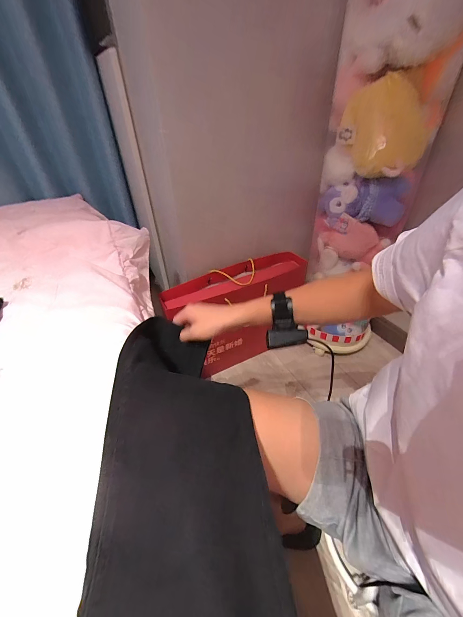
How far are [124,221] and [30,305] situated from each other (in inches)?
36.70

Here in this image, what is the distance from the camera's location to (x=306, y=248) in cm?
125.1

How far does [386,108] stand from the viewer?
611 mm

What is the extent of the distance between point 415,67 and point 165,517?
89.0cm

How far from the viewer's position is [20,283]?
598 mm

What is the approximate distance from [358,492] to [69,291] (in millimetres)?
642

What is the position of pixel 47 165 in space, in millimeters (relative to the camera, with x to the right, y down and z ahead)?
(-773, -601, 1154)

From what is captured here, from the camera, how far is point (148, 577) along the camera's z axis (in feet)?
0.78

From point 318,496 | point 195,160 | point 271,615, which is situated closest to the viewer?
point 271,615

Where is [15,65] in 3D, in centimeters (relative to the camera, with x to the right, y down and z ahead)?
(-75.1, -84.6, 95.7)

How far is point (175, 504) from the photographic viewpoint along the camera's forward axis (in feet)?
0.93

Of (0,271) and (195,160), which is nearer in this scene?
(0,271)

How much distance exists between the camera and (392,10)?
520 millimetres

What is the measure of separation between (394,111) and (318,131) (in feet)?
1.17

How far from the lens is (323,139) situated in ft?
3.23

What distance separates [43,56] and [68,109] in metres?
0.15

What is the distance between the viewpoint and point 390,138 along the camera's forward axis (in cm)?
67.2

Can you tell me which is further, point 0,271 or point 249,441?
point 0,271

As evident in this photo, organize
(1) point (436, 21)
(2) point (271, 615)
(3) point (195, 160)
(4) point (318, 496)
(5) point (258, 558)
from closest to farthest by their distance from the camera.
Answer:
(2) point (271, 615) < (5) point (258, 558) < (4) point (318, 496) < (1) point (436, 21) < (3) point (195, 160)

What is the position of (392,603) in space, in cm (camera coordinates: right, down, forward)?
(22.7, 41.5, 38.6)

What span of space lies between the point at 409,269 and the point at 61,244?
733 millimetres

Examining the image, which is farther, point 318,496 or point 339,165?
point 339,165

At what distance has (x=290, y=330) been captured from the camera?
477 mm
